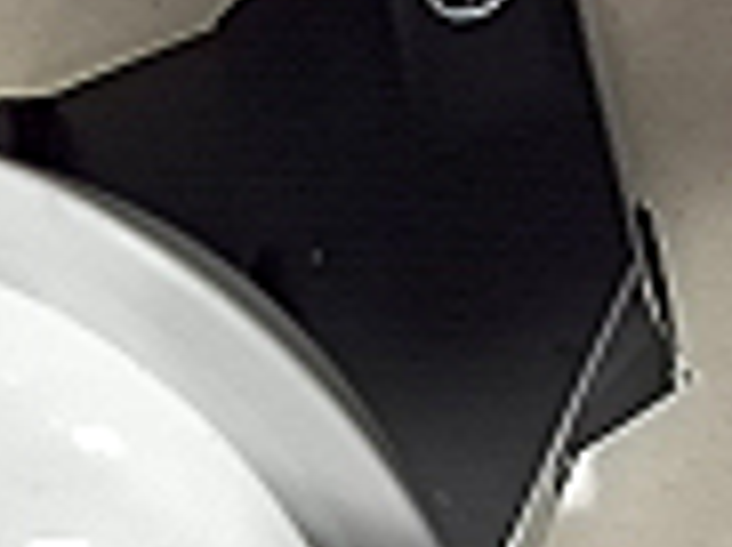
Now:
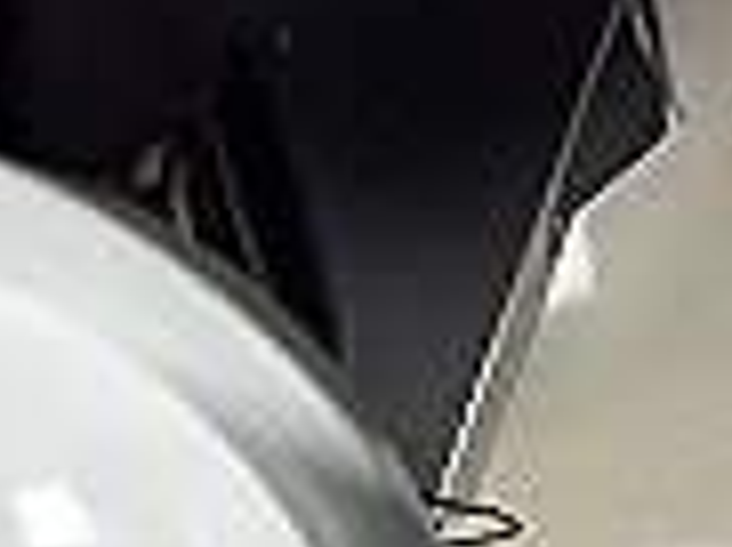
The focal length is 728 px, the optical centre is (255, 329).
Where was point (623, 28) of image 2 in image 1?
[636, 296]
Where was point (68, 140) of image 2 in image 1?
hidden
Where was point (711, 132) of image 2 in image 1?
[718, 384]
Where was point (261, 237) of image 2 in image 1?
hidden
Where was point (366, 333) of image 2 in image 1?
out of view
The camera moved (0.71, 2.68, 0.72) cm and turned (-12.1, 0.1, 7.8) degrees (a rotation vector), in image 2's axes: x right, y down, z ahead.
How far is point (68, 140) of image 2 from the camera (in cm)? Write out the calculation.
Match in image 1: hidden, so can't triangulate
Depth ≈ 54.6 cm
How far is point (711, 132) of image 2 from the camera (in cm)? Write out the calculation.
Match in image 1: (718, 384)
Lens distortion: small
With the camera's turn undone = (718, 384) rotated by (12.1, -0.1, -7.8) degrees = (716, 165)
Disparity in y = 165 − 132 = 33 px
Pixels from centre = 165 − 329 = -164 px
Depth = (focal length × move down − pixels from centre × move ahead) ÷ disparity = (728 × 2.68 − (-164) × 0.72) ÷ 33 = (1951.04 − (-118.08)) ÷ 33 = 2069.12 ÷ 33 = 62.7 cm
